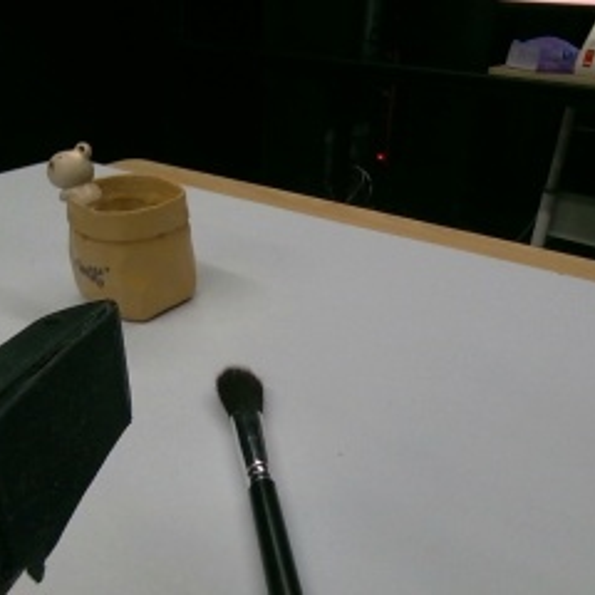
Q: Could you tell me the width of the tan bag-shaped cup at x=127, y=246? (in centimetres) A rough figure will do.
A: 8
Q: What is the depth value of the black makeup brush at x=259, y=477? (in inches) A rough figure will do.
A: 9
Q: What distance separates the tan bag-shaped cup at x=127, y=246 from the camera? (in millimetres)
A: 325
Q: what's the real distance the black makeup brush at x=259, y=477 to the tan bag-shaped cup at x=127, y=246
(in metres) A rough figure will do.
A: 0.17
